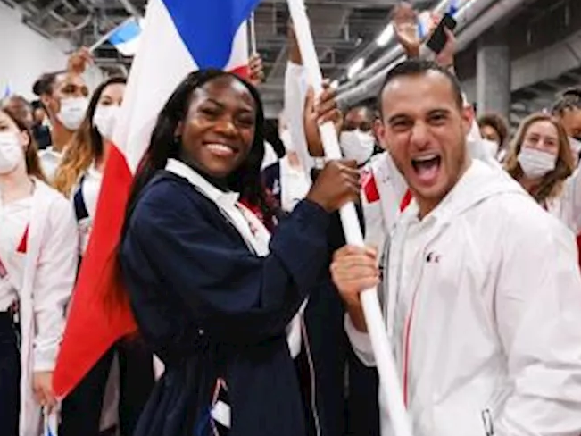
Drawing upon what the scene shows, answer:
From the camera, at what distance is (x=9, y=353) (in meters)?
2.93

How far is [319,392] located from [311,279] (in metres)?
1.64

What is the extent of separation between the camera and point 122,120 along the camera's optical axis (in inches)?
79.6

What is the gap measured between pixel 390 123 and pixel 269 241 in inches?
14.5

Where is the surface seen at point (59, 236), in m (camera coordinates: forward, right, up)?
(3.05, -0.85, -0.07)

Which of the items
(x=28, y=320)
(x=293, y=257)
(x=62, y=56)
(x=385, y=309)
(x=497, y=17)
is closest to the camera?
(x=293, y=257)

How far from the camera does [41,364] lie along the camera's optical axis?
2891 mm

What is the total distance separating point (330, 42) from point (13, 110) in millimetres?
13620

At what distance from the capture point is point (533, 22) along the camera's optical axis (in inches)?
544

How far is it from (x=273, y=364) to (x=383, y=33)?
43.8 feet

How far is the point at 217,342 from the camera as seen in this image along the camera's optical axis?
5.63 ft

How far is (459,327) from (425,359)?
101 mm

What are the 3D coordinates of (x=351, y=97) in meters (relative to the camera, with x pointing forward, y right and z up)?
(21.12, 1.60, 3.16)

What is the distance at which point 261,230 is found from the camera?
1.94 m

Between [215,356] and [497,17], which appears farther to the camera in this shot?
[497,17]

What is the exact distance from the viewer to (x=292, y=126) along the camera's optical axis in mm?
2839

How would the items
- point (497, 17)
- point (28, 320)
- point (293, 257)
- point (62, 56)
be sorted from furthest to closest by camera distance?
point (62, 56), point (497, 17), point (28, 320), point (293, 257)

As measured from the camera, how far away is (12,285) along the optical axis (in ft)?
9.73

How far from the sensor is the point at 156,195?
5.69 ft

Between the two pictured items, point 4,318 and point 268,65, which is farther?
point 268,65

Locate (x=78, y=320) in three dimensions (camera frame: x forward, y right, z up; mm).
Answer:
(1935, -492, -237)

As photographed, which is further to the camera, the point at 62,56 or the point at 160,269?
the point at 62,56

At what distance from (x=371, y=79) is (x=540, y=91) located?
15.8 ft
